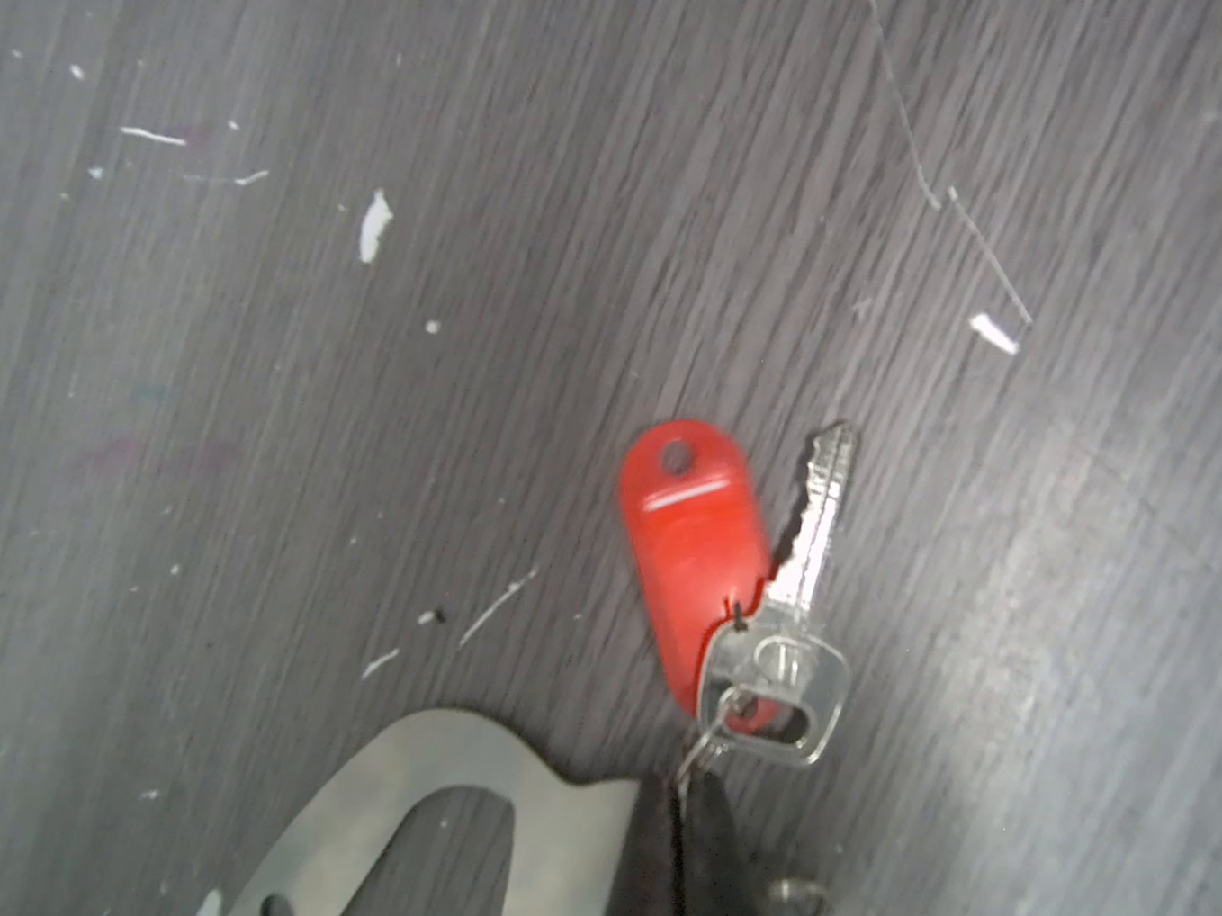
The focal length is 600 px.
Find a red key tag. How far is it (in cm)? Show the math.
Location: (687, 494)
Opposite edges: (641, 580), (768, 546)
Apparent size = sqrt((768 - 641)**2 + (580 - 546)**2) = 131 px
Physical size ~ 2.2 cm
Distance from the camera = focal length * physical size / apparent size = 600 * 2.2 / 131 = 10.1 cm
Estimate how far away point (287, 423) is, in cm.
12.2
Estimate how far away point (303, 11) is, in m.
0.121
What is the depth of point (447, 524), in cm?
11.5
